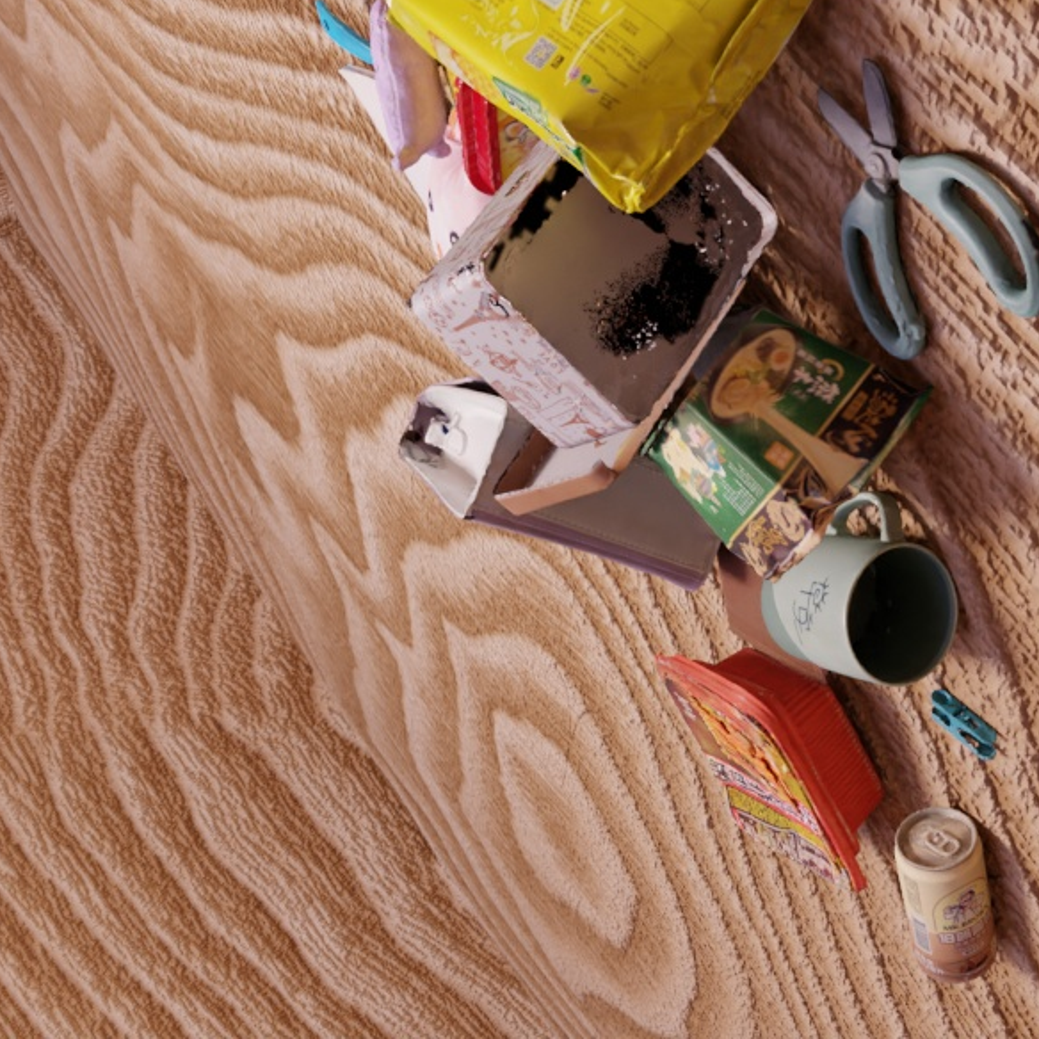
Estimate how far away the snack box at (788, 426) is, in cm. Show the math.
Endpoints: (869, 360), (728, 551)
Actual size ~ 13.1 cm
Apparent size = sqrt((869 - 728)**2 + (551 - 360)**2) = 237 px
Focal length ~ 1630 px
Distance from the camera = focal length * actual size / apparent size = 1630 * 13.1 / 237 = 90.1 cm
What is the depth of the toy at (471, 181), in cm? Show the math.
Endpoints: (526, 129), (435, 255)
Actual size ~ 10.6 cm
Apparent size = sqrt((526 - 435)**2 + (255 - 129)**2) = 155 px
Distance from the camera = focal length * actual size / apparent size = 1630 * 10.6 / 155 = 111.5 cm
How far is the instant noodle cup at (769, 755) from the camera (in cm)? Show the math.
Endpoints: (732, 654), (860, 889)
Actual size ~ 19.4 cm
Apparent size = sqrt((860 - 732)**2 + (889 - 654)**2) = 268 px
Distance from the camera = focal length * actual size / apparent size = 1630 * 19.4 / 268 = 118.0 cm
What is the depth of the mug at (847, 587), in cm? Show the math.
Endpoints: (898, 507), (770, 637)
Actual size ~ 11.1 cm
Apparent size = sqrt((898 - 770)**2 + (637 - 507)**2) = 182 px
Distance from the camera = focal length * actual size / apparent size = 1630 * 11.1 / 182 = 99.4 cm
